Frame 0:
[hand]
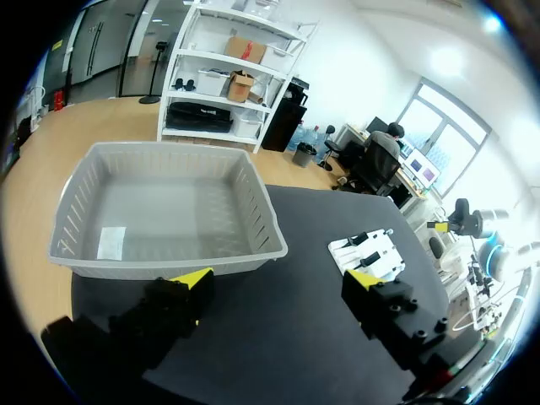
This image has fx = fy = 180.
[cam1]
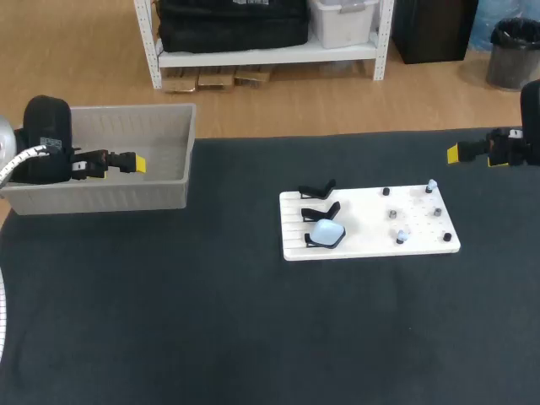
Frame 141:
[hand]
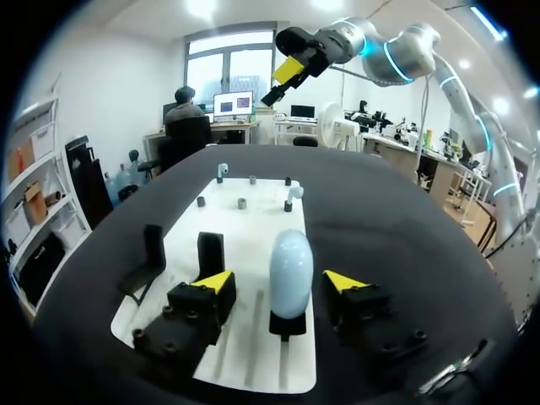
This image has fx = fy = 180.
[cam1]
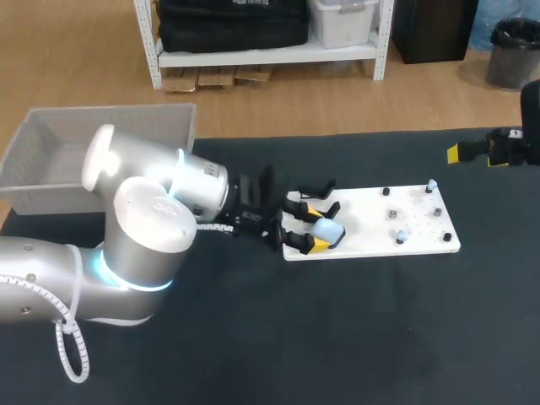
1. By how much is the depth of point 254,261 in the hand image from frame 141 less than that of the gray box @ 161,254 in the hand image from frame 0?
0.06 m
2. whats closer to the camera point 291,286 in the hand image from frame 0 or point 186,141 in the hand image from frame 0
point 291,286 in the hand image from frame 0
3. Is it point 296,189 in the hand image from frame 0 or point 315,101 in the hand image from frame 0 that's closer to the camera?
point 296,189 in the hand image from frame 0
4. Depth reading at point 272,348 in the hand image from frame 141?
0.09 m
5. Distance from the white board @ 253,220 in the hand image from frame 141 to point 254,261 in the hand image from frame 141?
0.07 m
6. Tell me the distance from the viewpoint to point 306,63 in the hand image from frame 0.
1.62 m
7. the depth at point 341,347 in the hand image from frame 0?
0.21 m
